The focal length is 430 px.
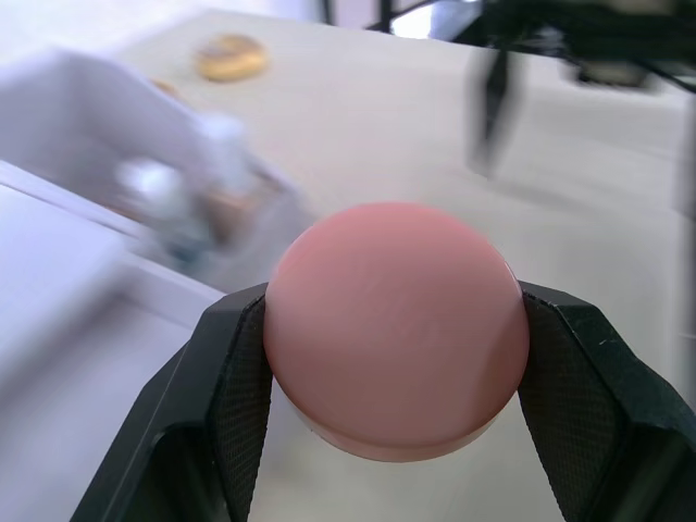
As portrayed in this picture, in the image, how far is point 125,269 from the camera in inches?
7.24

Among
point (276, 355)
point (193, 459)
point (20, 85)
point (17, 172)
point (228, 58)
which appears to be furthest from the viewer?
point (228, 58)

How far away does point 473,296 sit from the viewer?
3.23 inches

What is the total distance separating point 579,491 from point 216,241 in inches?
9.55

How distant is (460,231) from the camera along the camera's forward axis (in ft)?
0.294

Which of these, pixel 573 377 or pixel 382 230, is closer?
pixel 573 377

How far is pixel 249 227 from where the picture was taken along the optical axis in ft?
0.911

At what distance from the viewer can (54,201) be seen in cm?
20.7

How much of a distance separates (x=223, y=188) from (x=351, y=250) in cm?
20.4

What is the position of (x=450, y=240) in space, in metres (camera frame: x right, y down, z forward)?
(0.022, -0.003, 0.088)

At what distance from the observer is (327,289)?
0.272ft

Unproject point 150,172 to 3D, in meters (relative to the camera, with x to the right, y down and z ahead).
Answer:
(-0.105, -0.044, 0.231)

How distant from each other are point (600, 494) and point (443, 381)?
0.090ft

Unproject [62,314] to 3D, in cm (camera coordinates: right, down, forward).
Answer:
(-10.8, 2.4, 16.3)

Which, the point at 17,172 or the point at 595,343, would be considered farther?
the point at 17,172

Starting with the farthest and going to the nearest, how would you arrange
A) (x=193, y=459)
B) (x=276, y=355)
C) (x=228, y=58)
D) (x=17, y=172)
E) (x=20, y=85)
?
(x=228, y=58) → (x=20, y=85) → (x=17, y=172) → (x=276, y=355) → (x=193, y=459)

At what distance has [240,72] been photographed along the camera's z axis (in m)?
0.549

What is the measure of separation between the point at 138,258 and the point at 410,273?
14.8cm

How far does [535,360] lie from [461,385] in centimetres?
1.6

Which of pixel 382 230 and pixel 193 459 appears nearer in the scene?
pixel 193 459

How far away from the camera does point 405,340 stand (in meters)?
0.078

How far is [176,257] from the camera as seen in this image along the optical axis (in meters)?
0.251
